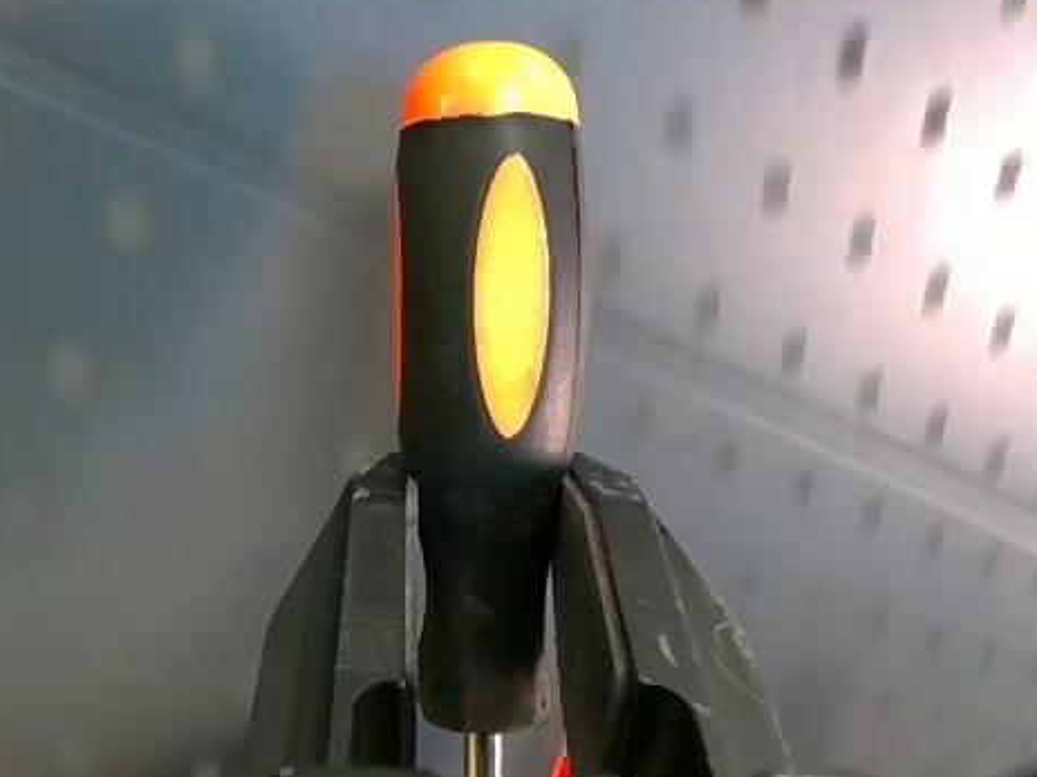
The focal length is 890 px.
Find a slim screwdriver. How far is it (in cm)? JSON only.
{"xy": [484, 343], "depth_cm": 10.7}
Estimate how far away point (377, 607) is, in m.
0.09
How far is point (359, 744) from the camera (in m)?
0.08
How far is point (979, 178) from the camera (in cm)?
17.2
